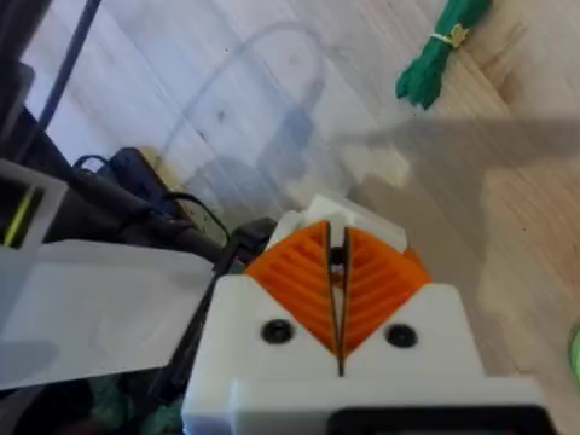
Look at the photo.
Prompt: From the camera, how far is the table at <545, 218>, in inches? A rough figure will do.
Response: 14 inches

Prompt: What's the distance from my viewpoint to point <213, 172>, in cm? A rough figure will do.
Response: 42 centimetres

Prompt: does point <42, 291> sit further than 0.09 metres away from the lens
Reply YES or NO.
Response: YES

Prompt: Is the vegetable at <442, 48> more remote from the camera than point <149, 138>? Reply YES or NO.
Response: NO

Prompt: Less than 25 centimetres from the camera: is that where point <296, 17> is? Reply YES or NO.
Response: NO

